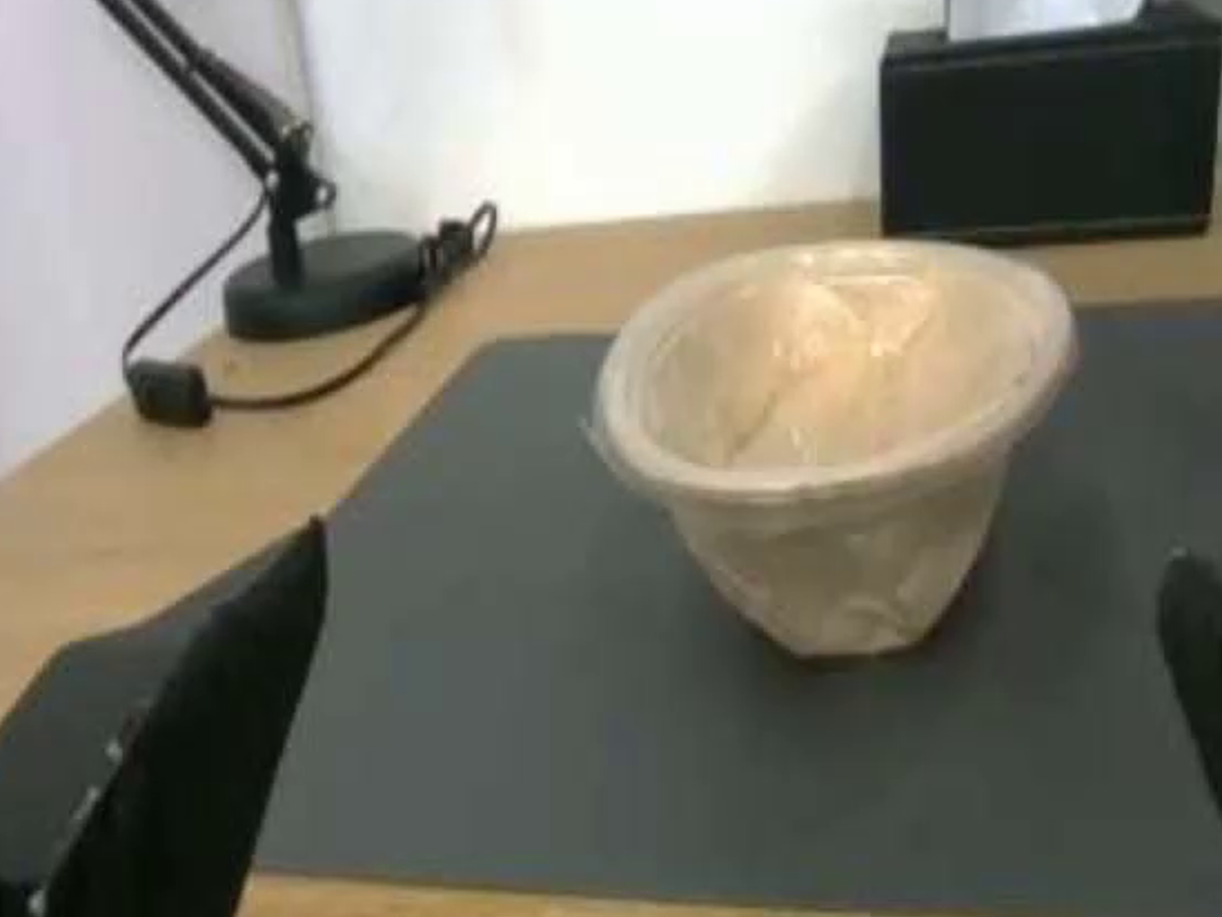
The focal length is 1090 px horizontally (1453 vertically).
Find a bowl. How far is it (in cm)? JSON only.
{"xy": [835, 419], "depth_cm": 41.1}
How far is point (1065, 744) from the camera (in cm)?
29.7
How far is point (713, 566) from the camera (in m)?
0.31
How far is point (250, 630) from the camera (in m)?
0.11
